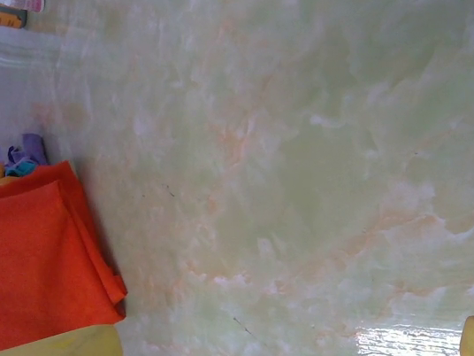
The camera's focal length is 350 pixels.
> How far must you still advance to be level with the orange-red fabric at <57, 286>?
8.3 inches
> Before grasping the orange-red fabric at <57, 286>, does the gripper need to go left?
yes
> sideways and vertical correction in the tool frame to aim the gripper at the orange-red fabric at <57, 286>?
left: 9.1 inches and down: 6.0 inches
